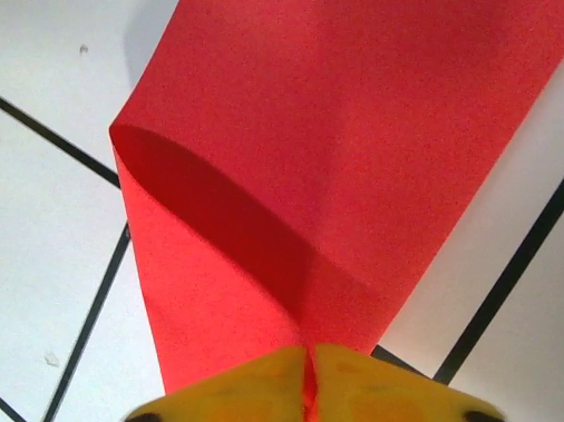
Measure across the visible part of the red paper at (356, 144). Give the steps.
True size ≈ 9.7 cm
Edge pixels: (169, 23), (462, 213)
Apparent size = √((462 − 169)² + (213 − 23)²) = 349 px
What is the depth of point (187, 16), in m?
0.126
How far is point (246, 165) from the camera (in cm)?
12.2
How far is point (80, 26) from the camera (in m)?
0.140
